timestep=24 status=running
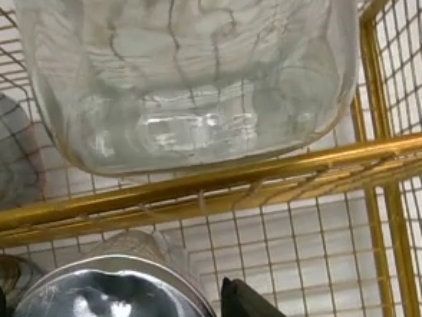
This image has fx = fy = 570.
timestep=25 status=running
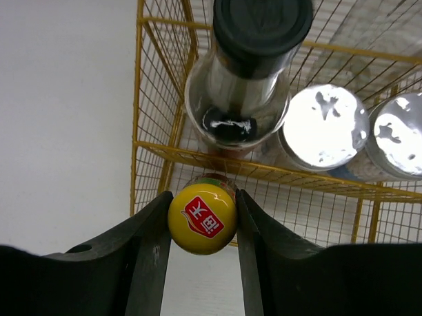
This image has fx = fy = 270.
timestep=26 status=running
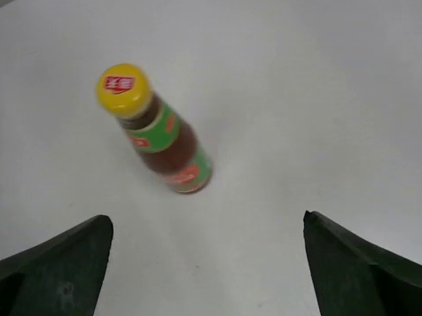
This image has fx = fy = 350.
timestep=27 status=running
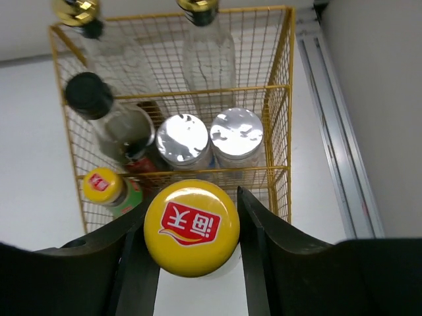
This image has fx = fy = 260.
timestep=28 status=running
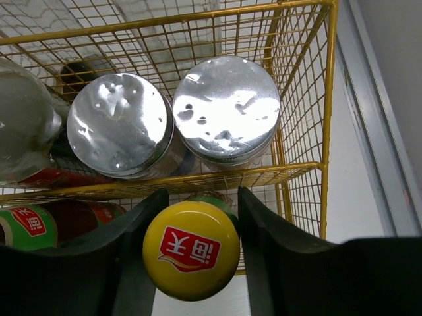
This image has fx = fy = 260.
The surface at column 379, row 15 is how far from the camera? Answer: Around 353 millimeters
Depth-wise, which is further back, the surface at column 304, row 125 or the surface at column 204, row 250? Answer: The surface at column 304, row 125
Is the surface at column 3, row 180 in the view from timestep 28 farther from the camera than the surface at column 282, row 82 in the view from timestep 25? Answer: No
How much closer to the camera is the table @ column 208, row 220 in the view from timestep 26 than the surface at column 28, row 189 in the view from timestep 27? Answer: 107 millimeters
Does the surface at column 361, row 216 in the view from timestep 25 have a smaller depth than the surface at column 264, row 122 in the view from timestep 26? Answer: Yes
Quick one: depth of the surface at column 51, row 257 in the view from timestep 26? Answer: Around 98 millimeters
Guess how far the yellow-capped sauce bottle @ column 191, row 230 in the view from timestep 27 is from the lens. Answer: Around 89 millimeters
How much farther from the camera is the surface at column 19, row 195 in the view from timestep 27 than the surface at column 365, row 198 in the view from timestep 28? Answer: 171 millimeters
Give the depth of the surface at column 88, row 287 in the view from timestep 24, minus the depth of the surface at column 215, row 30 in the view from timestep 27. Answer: -105 millimeters
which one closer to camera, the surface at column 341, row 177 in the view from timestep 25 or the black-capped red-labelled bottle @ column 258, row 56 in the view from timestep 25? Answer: The black-capped red-labelled bottle @ column 258, row 56 in the view from timestep 25
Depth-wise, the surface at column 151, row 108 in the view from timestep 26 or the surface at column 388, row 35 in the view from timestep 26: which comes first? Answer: The surface at column 151, row 108 in the view from timestep 26
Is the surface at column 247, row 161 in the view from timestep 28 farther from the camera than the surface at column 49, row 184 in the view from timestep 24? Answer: No
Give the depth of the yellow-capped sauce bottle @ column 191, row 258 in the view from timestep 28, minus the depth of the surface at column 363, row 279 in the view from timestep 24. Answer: -220 millimeters
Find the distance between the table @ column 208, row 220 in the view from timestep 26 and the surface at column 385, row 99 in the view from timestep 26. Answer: Around 234 millimeters
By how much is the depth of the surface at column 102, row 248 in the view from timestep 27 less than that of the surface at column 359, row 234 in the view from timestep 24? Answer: 243 millimeters
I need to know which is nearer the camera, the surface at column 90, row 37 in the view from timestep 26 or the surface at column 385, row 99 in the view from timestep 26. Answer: The surface at column 385, row 99 in the view from timestep 26
